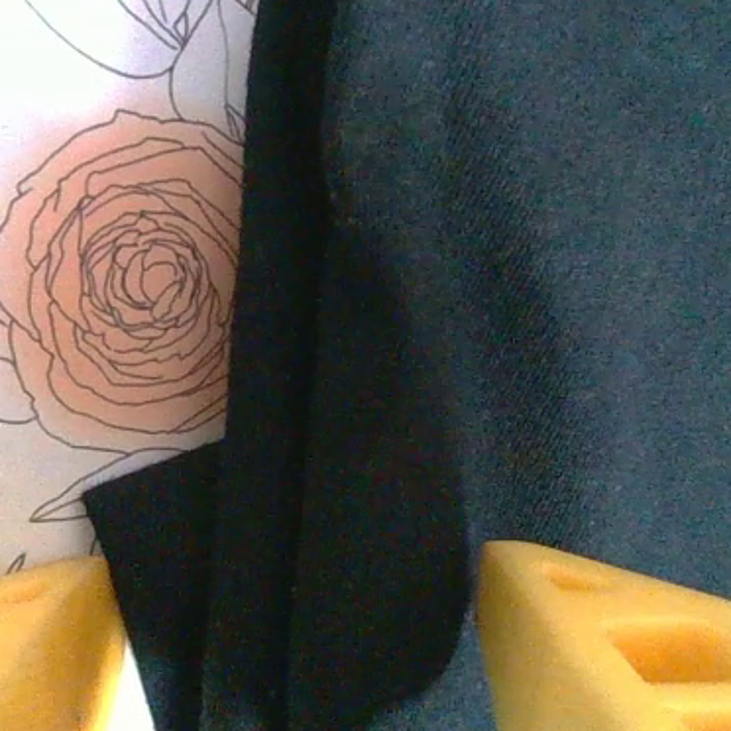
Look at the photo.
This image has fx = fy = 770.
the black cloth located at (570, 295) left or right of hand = Right
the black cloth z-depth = 11cm
